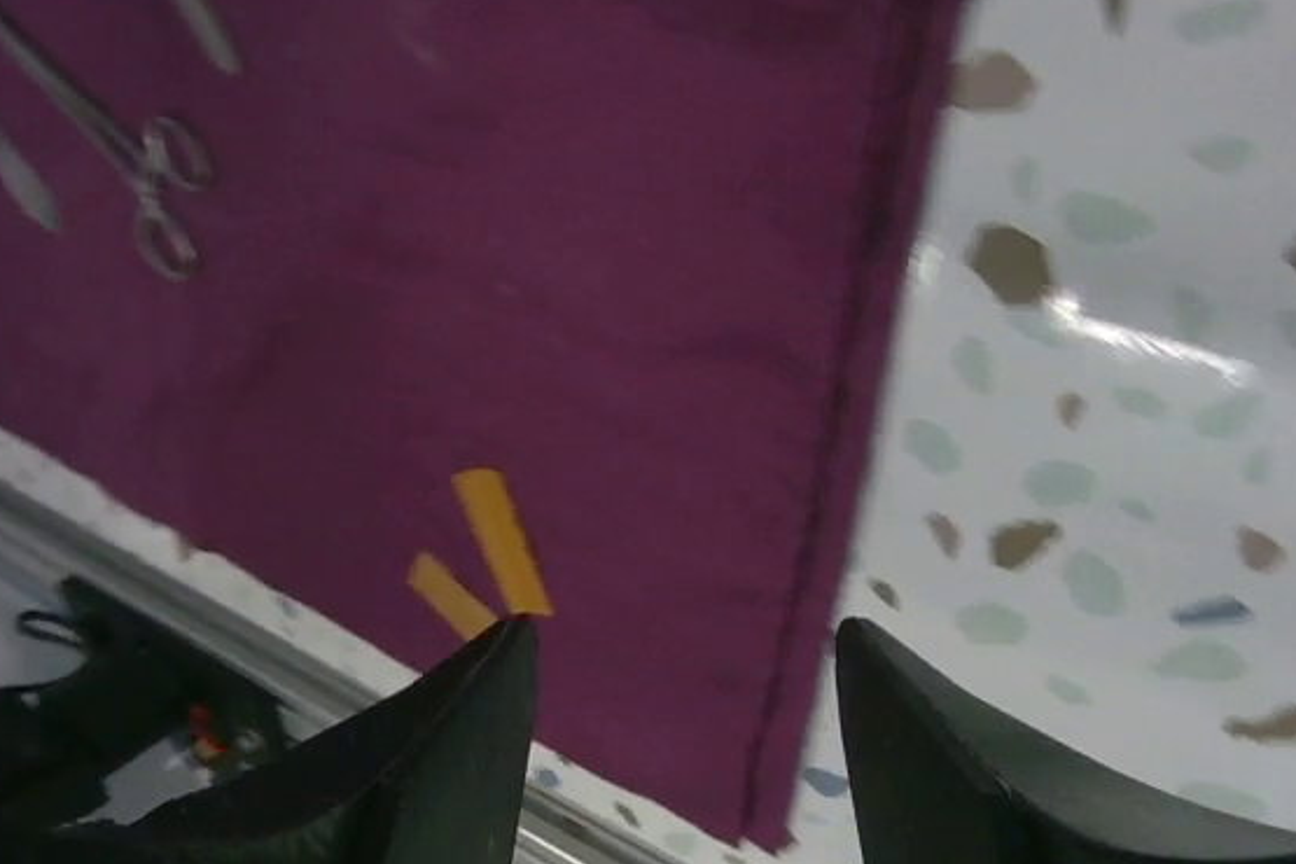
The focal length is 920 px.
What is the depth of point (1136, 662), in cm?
23.2
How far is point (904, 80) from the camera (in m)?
0.193
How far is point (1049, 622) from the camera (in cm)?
23.9
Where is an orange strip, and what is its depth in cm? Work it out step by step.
Pixel: (484, 498)
Opposite edges: (474, 470), (531, 613)
Span in pixels = √((531 - 474)² + (613 - 470)²) = 154 px
Actual span ≈ 5.9 cm
Depth = focal length × actual span / span in pixels = 920 × 5.9 / 154 = 35.2 cm
